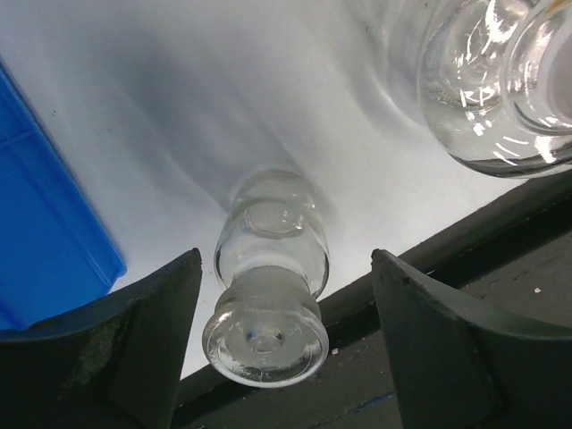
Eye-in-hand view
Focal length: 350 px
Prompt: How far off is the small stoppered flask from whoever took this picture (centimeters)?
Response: 11.8 centimeters

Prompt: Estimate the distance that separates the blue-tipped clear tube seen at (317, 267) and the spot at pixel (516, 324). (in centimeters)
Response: not in view

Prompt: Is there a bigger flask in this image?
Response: yes

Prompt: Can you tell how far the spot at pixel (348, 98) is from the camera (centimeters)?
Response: 15.7 centimeters

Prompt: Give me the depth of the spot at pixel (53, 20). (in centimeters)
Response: 14.2 centimeters

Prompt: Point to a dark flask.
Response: not in view

